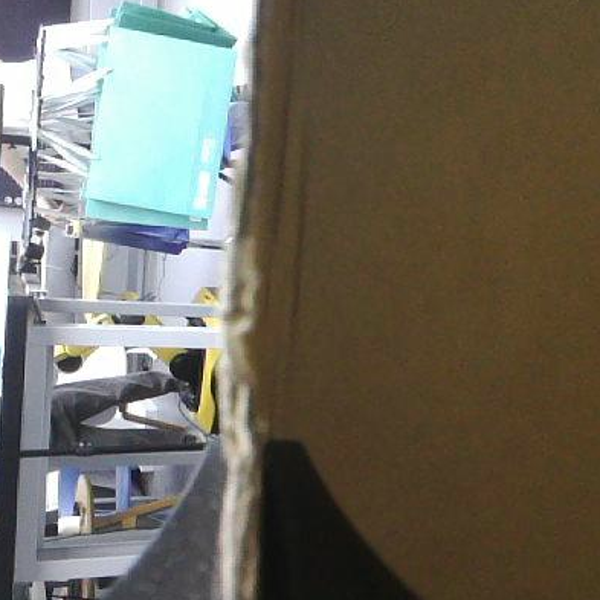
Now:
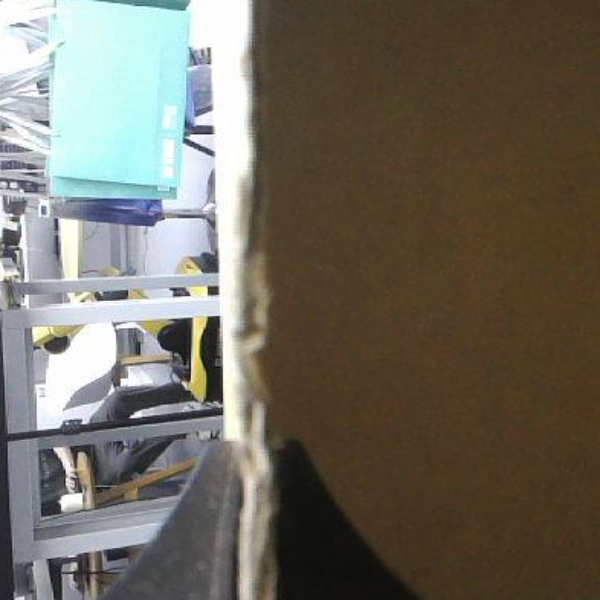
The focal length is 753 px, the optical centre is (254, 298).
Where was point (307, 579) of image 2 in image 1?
on the gripper
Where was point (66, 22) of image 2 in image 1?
[116, 50]
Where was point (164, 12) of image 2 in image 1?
[211, 49]
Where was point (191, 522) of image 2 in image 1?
on the gripper
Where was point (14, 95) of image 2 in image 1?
[58, 117]
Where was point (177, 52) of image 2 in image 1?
[221, 88]
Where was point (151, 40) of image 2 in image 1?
[196, 74]
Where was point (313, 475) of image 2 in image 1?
on the gripper
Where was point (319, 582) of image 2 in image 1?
on the gripper
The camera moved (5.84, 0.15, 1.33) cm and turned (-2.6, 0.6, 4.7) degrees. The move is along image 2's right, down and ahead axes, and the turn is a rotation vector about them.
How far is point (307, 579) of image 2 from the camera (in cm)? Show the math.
In image 1: it moves with the camera, so can't triangulate
Estimated depth: about 7.9 cm
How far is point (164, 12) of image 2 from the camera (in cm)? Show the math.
In image 1: (211, 49)
Lens distortion: small
With the camera's turn undone = (211, 49) rotated by (2.6, -0.6, -4.7) degrees = (180, 15)
Shift in x = 180 - 164 = 16 px
Pixels from centre = 180 - 254 = -74 px
Depth = (focal length * move right - pixels from centre * move ahead) / shift = (753 * 5.84 - (-74) * 1.33) / 16 = (4397.52 - (-98.42)) / 16 = 4495.94 / 16 = 281.0 cm
